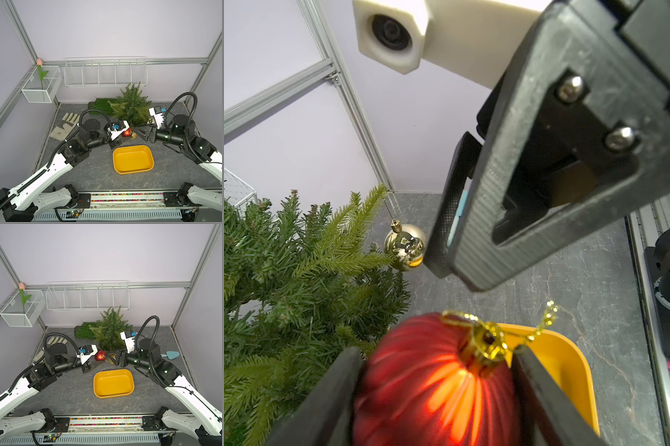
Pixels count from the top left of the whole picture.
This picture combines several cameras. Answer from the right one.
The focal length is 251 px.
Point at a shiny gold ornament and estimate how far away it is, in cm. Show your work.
Location: (406, 246)
Opposite edges: (400, 260), (412, 225)
Size in the image = sqrt((412 - 400)^2 + (260 - 225)^2) = 37 px
Physical size: about 4.4 cm
Distance = focal length * physical size / size in the image = 251 * 4.4 / 37 = 29.8 cm
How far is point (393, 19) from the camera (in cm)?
10.3
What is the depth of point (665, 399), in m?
0.336
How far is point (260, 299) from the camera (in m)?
0.264
